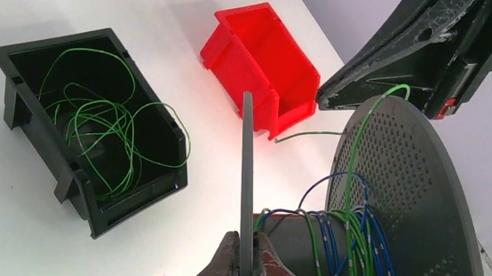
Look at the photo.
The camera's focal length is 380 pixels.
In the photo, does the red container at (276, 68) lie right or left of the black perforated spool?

left

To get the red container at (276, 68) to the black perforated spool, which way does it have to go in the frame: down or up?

down

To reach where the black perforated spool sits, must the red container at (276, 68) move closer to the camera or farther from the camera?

closer

